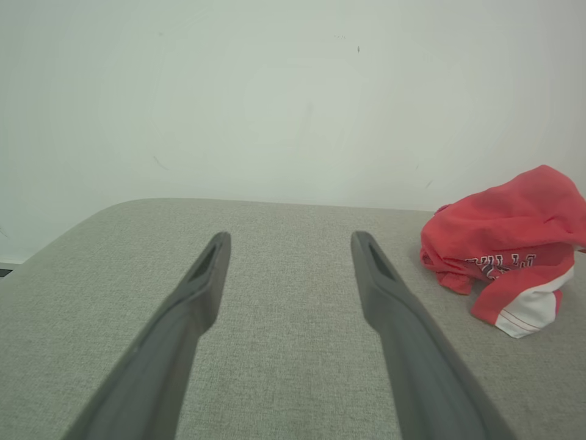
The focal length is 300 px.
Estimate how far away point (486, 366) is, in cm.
22.3
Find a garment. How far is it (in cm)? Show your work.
Position in the image: (502, 237)
Endpoints: (478, 193), (560, 305)
Apparent size = √((560 − 478)² + (305 − 193)²) = 139 px
True size ≈ 11.9 cm
Depth = focal length × true size / apparent size = 300 × 11.9 / 139 = 25.7 cm
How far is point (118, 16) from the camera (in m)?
0.52
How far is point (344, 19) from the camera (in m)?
0.51
